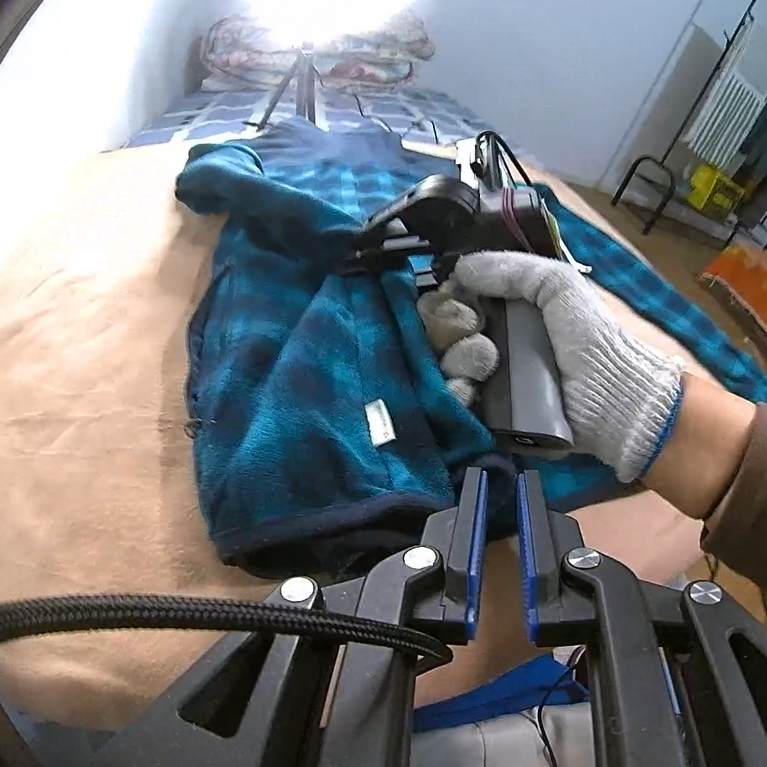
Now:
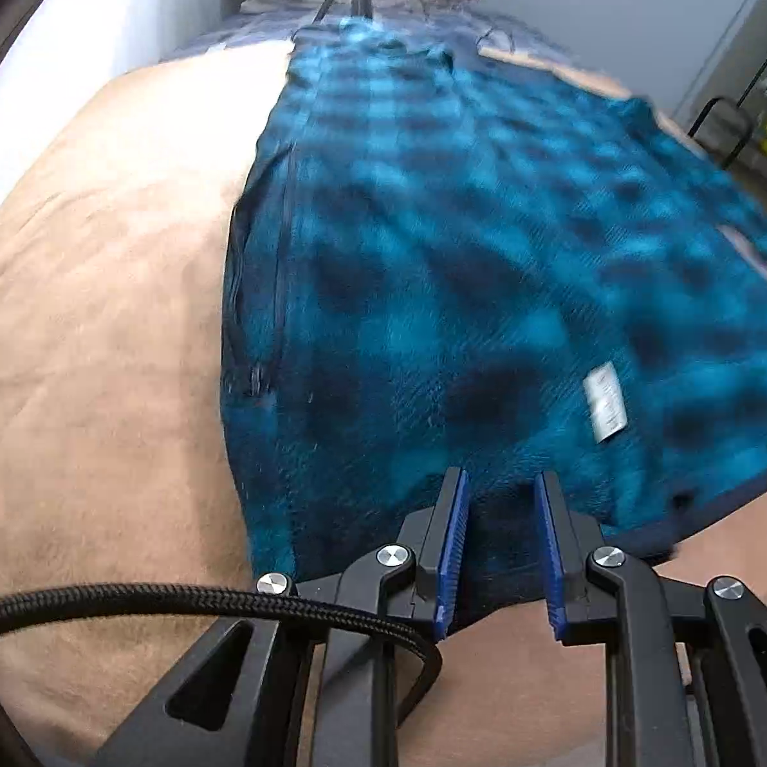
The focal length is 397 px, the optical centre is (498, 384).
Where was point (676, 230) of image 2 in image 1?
hidden
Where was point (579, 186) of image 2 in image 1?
hidden
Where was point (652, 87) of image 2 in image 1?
[580, 152]
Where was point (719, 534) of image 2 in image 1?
hidden
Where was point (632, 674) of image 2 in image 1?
on the gripper
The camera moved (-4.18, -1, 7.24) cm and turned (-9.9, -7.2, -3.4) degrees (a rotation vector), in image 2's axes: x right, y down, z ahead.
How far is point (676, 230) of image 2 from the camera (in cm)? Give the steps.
Same point in image 1: hidden, so can't triangulate
Estimated depth ≈ 25.8 cm
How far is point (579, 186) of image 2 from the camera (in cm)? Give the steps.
Same point in image 1: hidden, so can't triangulate
Estimated depth ≈ 26.4 cm
